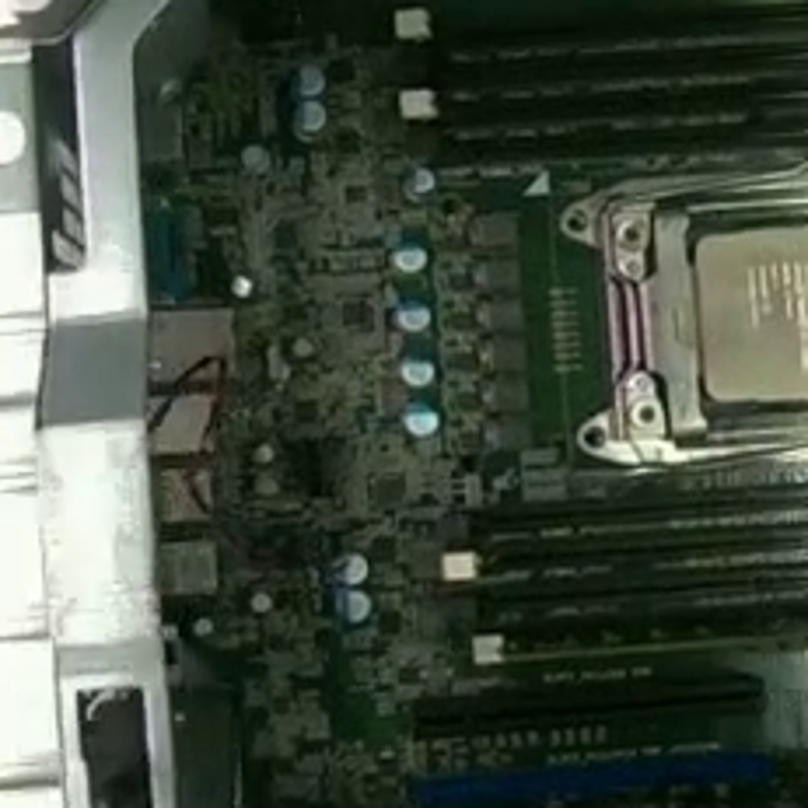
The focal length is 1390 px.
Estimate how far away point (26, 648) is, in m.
0.371
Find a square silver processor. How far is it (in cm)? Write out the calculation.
Location: (778, 313)
Endpoints: (771, 229), (784, 403)
Size in pixels = sqrt((784 - 771)**2 + (403 - 229)**2) = 174 px
Physical size ~ 4.5 cm
Depth = focal length * physical size / size in pixels = 1390 * 4.5 / 174 = 35.9 cm
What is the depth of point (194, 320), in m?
0.327
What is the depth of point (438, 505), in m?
0.356
